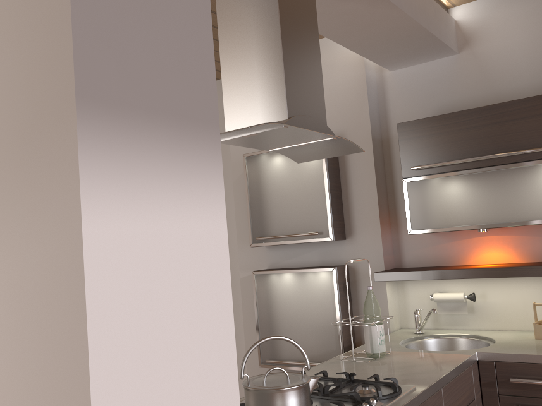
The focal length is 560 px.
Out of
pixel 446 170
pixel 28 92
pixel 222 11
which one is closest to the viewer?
pixel 28 92

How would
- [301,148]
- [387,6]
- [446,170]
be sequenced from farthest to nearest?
[446,170] > [387,6] > [301,148]

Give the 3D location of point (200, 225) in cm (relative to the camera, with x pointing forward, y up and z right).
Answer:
(123, -5, -16)

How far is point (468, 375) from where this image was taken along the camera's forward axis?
2390 mm

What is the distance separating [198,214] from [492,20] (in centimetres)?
248

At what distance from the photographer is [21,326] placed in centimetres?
108

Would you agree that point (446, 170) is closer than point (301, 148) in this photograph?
No

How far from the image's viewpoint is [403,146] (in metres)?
2.99

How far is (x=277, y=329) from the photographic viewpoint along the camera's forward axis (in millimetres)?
3432

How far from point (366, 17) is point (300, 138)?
92cm

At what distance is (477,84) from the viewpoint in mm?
3080

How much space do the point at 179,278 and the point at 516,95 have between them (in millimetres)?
2446

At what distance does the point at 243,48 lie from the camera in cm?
182

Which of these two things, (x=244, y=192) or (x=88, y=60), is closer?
(x=88, y=60)

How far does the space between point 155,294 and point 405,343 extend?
213cm

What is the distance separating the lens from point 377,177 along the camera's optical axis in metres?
3.28

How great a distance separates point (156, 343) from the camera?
1089 mm

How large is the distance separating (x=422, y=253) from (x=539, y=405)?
1061 millimetres

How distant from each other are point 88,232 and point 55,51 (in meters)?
0.34

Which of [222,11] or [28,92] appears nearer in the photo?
[28,92]

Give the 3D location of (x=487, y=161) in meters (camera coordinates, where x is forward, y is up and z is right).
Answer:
(2.74, 0.20, 1.05)

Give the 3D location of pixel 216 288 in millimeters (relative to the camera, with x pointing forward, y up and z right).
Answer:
(1251, -192, -121)

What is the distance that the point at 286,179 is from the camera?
341 centimetres
